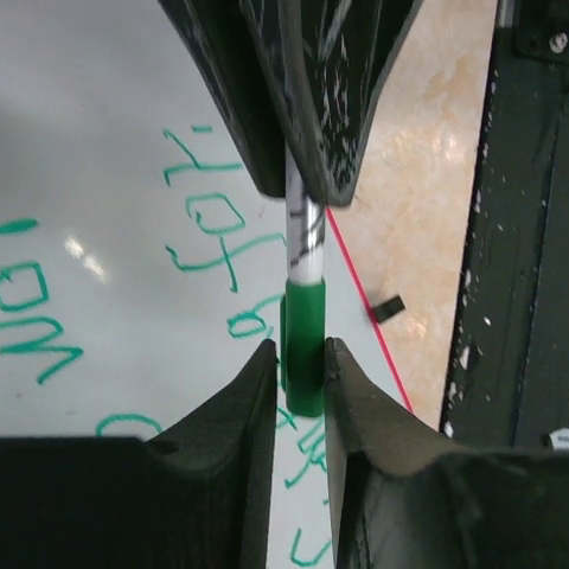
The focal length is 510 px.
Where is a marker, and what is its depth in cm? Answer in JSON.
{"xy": [301, 308], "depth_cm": 13.8}
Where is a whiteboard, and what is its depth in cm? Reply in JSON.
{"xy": [39, 257], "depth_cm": 20.9}
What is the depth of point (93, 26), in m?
0.255
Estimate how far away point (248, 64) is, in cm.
11.1
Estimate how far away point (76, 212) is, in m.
0.226
